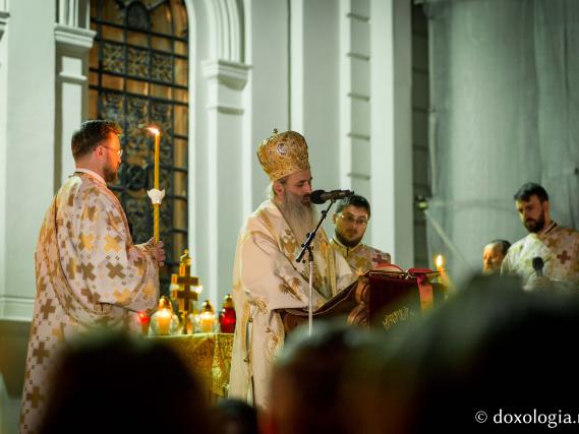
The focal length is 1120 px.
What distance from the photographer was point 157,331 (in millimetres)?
9175

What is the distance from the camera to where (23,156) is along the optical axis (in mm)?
9624

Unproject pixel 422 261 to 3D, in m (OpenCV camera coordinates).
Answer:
(1.56, 0.52, 13.11)

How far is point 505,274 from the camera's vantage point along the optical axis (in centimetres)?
122

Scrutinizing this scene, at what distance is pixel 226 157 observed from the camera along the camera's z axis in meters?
11.7

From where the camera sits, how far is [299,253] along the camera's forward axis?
23.7 feet

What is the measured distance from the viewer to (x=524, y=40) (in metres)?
12.7

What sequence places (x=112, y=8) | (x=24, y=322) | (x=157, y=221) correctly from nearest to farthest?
(x=157, y=221)
(x=24, y=322)
(x=112, y=8)

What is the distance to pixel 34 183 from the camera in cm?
966

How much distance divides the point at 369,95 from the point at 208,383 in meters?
5.17

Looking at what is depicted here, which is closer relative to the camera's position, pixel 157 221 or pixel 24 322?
pixel 157 221

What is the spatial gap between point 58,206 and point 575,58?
728cm

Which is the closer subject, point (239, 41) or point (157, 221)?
point (157, 221)

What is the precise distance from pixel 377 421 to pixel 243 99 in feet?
35.4

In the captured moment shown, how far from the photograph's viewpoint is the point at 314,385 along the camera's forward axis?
170cm

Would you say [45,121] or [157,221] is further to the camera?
[45,121]

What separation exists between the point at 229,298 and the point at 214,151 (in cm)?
231

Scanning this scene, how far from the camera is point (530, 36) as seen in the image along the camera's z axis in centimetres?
1268

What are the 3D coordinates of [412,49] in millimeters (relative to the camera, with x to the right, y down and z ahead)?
(1489, -2031, 13545)

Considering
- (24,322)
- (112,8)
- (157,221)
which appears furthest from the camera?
(112,8)

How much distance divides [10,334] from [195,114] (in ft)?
11.8

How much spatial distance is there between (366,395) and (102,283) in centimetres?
533

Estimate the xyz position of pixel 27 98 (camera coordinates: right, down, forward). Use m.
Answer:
(-2.27, -1.03, 9.71)
